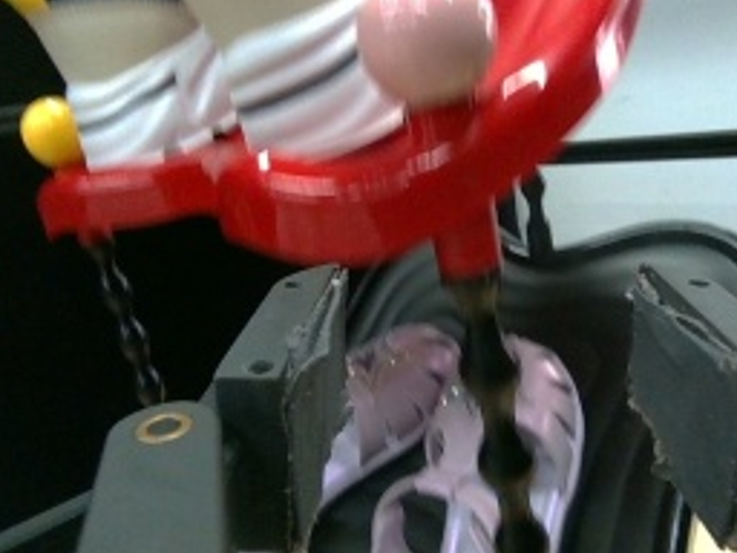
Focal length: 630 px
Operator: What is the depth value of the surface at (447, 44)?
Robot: 12.6 centimetres
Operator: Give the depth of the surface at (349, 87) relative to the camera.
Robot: 17.3 centimetres
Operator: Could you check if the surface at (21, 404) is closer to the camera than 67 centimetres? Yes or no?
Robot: no
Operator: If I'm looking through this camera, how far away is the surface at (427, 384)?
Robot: 33.3 centimetres
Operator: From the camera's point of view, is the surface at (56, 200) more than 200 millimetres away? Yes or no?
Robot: yes
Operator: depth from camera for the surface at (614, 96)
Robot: 155.3 centimetres
